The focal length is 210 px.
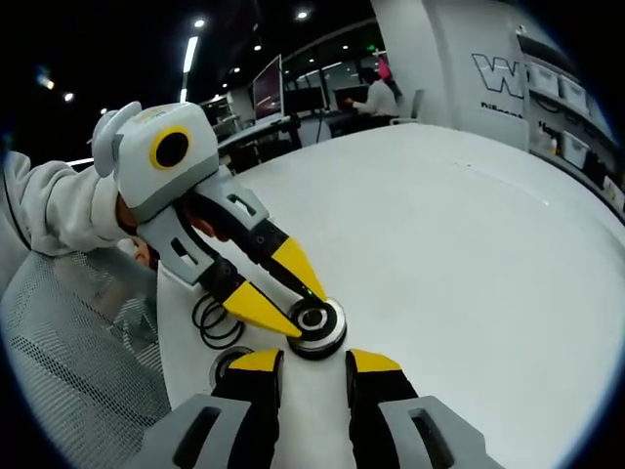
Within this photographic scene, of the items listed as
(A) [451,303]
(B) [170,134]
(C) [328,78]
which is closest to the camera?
(B) [170,134]

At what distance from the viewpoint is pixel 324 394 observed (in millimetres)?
106

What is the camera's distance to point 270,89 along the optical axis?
564 millimetres

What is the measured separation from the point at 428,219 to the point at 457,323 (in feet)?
0.449

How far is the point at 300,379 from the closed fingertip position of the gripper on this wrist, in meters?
0.029

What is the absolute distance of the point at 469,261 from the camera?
0.158m

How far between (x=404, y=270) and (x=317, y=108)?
9.814 ft

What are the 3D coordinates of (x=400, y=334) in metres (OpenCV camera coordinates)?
(0.059, 0.060, 0.126)

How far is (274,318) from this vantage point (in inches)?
4.47

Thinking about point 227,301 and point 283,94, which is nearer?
point 227,301

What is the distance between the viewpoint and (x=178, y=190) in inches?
4.33

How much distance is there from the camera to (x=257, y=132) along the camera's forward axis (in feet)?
1.861

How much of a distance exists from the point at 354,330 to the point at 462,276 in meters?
0.108

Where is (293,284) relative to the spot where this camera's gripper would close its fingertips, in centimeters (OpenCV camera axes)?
(-1.9, -3.7, 1.3)

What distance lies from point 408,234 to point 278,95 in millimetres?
625

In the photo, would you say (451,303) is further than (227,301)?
Yes

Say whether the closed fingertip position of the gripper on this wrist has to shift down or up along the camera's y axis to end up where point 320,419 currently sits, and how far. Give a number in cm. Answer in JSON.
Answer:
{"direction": "down", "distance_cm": 4.0}

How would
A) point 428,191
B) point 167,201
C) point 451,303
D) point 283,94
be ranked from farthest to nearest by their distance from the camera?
point 283,94 > point 428,191 > point 451,303 > point 167,201

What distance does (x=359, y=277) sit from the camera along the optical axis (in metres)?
0.175

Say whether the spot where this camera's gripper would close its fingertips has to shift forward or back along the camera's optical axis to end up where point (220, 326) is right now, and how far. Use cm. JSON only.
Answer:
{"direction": "forward", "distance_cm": 3.4}

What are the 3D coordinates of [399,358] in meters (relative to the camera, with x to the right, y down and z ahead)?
(0.055, 0.072, 0.114)

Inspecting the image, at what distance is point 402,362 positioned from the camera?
4.37 inches

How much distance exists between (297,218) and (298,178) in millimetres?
159

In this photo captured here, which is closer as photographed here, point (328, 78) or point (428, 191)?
point (428, 191)

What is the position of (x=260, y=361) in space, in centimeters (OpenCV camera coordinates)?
(-2.7, 5.5, 8.8)

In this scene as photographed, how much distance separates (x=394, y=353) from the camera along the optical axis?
0.385ft

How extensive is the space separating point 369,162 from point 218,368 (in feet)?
1.397
